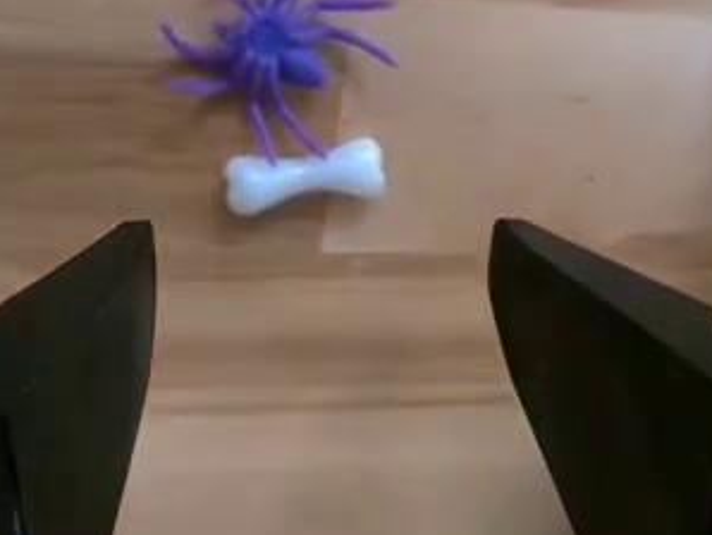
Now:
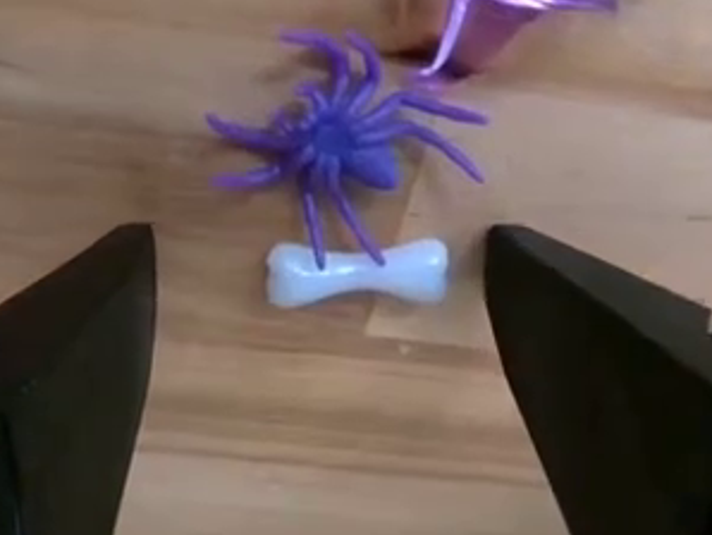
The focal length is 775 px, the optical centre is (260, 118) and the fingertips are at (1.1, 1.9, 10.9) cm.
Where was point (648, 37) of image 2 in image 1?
out of view
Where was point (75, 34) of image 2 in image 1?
out of view
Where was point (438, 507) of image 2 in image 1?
[418, 442]
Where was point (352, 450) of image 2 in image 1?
[326, 385]
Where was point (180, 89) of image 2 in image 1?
[135, 15]
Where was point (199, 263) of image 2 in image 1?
[166, 193]
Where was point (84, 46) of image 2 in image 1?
out of view
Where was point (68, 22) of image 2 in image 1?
out of view
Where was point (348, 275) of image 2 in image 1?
[299, 176]
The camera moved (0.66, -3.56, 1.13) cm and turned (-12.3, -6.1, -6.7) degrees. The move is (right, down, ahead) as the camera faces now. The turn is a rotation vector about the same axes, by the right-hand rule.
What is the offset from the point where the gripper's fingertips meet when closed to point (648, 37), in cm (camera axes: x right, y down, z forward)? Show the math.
Match in image 1: out of view, so can't triangulate
Estimated depth ≈ 9.1 cm
Right of the camera = (x - centre x) × depth / focal length = (648 - 260) × 9.1 / 775 = 4.6 cm
Down from the camera = (y - centre y) × depth / focal length = (37 - 118) × 9.1 / 775 = -1.0 cm
From the fingertips = (right, down, depth) - fingertips = (4.6, -1.0, 9.1) - (1.1, 1.9, 10.9) = (3.5, -2.9, -1.8) cm
Between the fingers? no
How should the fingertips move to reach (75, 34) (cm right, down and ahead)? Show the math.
Match in image 1: out of view, so can't triangulate
Estimated depth ≈ 9.2 cm
Right of the camera = (x - centre x) × depth / focal length = (75 - 260) × 9.2 / 775 = -2.2 cm
Down from the camera = (y - centre y) × depth / focal length = (34 - 118) × 9.2 / 775 = -1.0 cm
From the fingertips = (right, down, depth) - fingertips = (-2.2, -1.0, 9.2) - (1.1, 1.9, 10.9) = (-3.3, -2.9, -1.7) cm
Between the fingers? no
